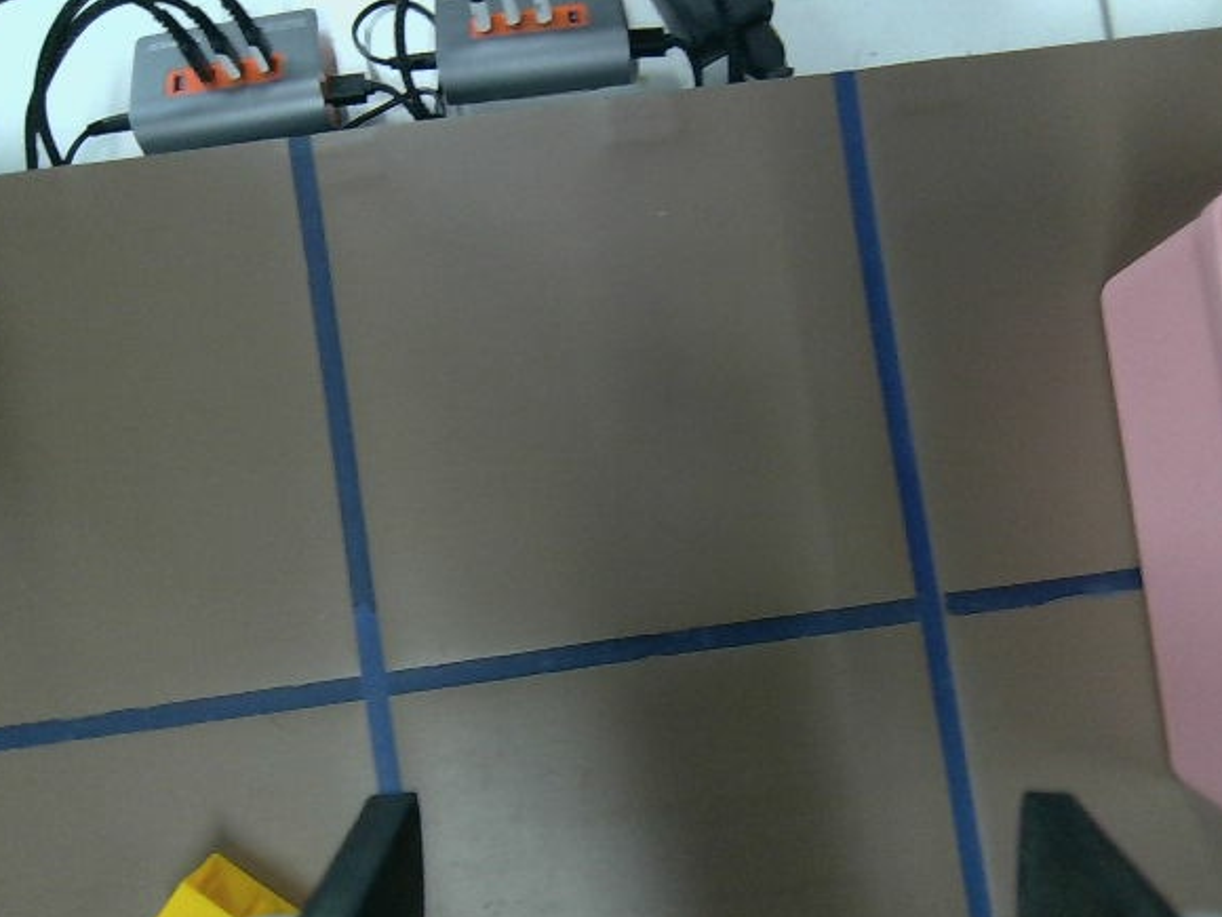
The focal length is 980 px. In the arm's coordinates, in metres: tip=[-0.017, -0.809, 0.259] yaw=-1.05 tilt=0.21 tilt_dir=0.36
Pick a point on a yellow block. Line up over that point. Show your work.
Yellow block: at (215, 896)
Going straight down, the gripper lands at: (665, 647)
Error right in the picture: about -0.179 m
Error up in the picture: about -0.091 m
Picture right, in the arm's axes = (cos(yaw), sin(yaw)) = (cos(-1.05), sin(-1.05)) = (0.498, -0.867)
Picture up, in the arm's axes = (-sin(yaw), cos(yaw)) = (0.867, 0.498)
Move = error right * picture right + error up * picture up = -0.179 * (0.498, -0.867) + (-0.091) * (0.867, 0.498) = (-0.168, 0.110) m
Goal = tip + move = (-0.017, -0.809) + (-0.168, 0.110) = (-0.185, -0.699) m
Length of the move = sqrt((-0.168)^2 + 0.110^2) = 0.201 m
Lined up before moving (within 0.02 m)? 0.201 >= 0.02, so no
